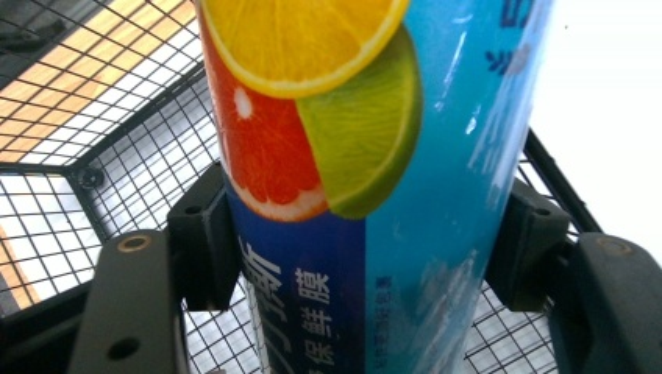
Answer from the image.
Does the surface at column 99, row 229 fall at a range of less than 46cm from the camera? Format: JSON
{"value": true}
What distance is the surface at column 503, row 290 from the camera at? (Unit: centimeters) Format: JSON
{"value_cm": 8.4}
am i right that the surface at column 544, row 268 is further from camera than the surface at column 242, row 337
Format: JSON
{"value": false}
The surface at column 544, row 95 is how far from the camera? (Unit: centimeters) Format: JSON
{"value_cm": 17.8}
Find the distance between the surface at column 78, row 248 and the camera. (Unit: centimeters) Format: JSON
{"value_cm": 21.2}
how far away is the surface at column 189, row 153 from the camera in this shot
(Unit: centimeters) Format: JSON
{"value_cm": 20.7}
